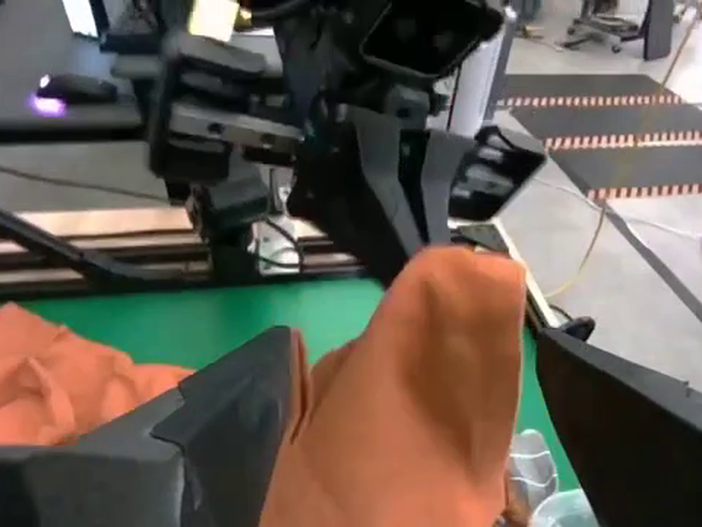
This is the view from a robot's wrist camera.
Question: Would the point at (609, 321) be more than 120 inches from the camera in this shot?
Answer: No

Question: Check: the point at (693, 239) nearer than 40 inches to camera?
Answer: No

Question: how far is it the point at (326, 305) to the point at (609, 321)
[inches] Just the number.
Answer: 59.4

Question: Estimate the distance between the camera and the point at (18, 417). [inches] Just the number.
Answer: 16.8

Question: What's the distance between the point at (402, 322) and the point at (269, 441), in inches? Just the number.
Answer: 2.1

